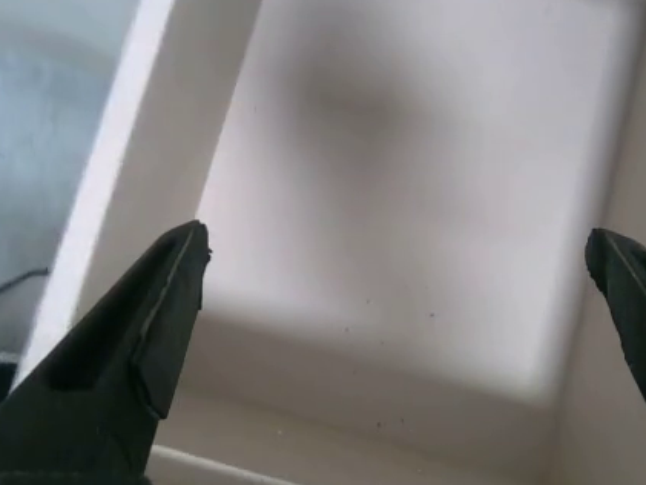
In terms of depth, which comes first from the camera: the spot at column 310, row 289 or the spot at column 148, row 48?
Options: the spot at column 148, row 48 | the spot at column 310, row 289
the spot at column 148, row 48
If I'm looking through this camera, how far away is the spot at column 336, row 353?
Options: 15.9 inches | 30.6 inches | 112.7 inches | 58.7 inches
15.9 inches
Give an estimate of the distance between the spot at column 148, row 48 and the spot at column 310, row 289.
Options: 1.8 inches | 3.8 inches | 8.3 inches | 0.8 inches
8.3 inches
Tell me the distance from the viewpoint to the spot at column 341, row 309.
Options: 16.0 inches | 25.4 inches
16.0 inches
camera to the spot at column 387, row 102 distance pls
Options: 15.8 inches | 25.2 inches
15.8 inches
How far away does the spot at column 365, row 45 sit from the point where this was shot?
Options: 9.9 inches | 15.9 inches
15.9 inches
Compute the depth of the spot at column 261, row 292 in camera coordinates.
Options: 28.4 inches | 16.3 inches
16.3 inches
